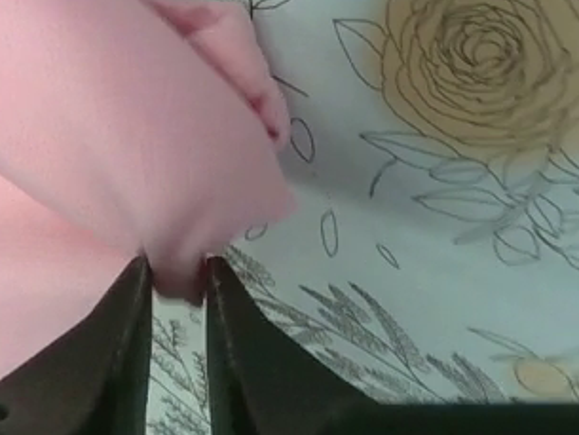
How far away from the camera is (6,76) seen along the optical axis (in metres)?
0.135

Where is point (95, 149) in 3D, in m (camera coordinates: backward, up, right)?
(-0.136, 0.013, -0.036)

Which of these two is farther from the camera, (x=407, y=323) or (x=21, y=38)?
(x=407, y=323)

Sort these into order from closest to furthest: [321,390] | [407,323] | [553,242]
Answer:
[321,390]
[553,242]
[407,323]

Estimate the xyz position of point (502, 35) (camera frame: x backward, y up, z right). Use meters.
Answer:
(-0.131, 0.031, 0.036)

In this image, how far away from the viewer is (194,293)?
0.152m

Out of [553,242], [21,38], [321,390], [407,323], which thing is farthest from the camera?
[407,323]

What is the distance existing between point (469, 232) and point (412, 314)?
2.9 cm

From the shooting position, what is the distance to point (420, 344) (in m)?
0.183

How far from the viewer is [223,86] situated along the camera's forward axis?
140 mm

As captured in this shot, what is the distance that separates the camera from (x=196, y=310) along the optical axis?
210 millimetres

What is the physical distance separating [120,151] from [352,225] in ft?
0.190

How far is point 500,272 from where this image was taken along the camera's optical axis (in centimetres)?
16.1

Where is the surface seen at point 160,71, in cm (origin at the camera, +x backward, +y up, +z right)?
(-13.6, 2.7, -2.4)

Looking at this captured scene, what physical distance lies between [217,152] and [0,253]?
0.225 feet

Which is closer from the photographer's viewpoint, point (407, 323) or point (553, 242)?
point (553, 242)

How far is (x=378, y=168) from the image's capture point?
0.517 ft

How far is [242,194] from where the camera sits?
0.475ft

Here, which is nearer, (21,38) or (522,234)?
(21,38)

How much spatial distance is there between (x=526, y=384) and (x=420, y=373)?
0.024m

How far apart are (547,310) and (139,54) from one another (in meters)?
0.098

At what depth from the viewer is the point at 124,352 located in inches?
3.83
